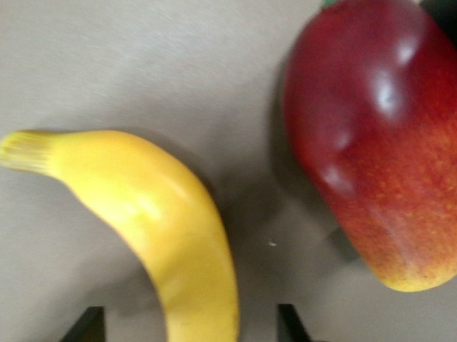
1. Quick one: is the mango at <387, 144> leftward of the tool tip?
no
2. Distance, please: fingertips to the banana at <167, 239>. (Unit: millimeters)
56
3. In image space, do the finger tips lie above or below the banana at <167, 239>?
below
